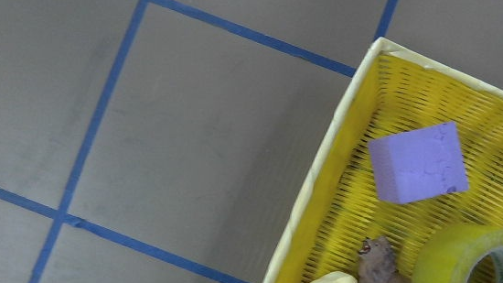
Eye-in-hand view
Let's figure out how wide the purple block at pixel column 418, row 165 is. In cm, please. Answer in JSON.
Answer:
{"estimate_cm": 7.7}
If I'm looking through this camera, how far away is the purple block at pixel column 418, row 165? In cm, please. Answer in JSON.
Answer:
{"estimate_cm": 35.1}
